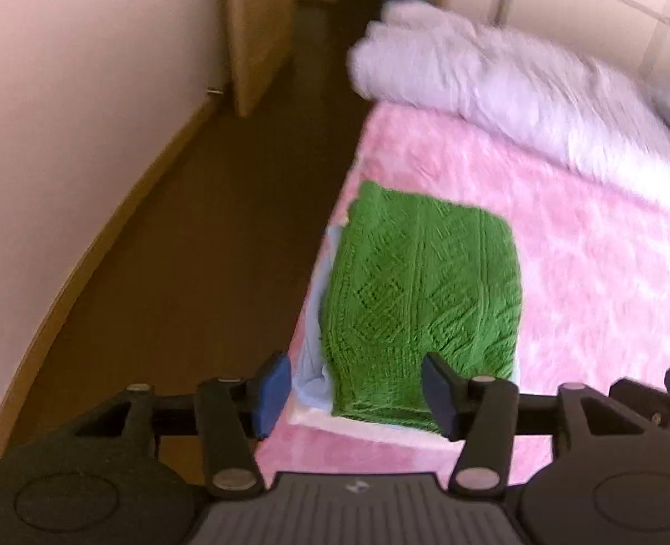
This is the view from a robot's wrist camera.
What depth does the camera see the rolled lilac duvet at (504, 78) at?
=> The camera depth at the rolled lilac duvet at (504, 78) is 74.1 cm.
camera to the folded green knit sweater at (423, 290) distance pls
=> The folded green knit sweater at (423, 290) lies at roughly 39.5 cm from the camera.
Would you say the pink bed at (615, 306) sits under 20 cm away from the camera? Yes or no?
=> no
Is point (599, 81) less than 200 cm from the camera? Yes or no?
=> yes
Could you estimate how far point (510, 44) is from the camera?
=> Point (510, 44) lies at roughly 93.3 cm from the camera.
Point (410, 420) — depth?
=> Point (410, 420) sits 33.6 cm from the camera.
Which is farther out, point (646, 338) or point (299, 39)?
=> Of point (646, 338) and point (299, 39), the more distant from the viewpoint is point (299, 39).
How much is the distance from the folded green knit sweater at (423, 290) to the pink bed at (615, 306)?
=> As the crow flies, the folded green knit sweater at (423, 290) to the pink bed at (615, 306) is 40.0 cm.
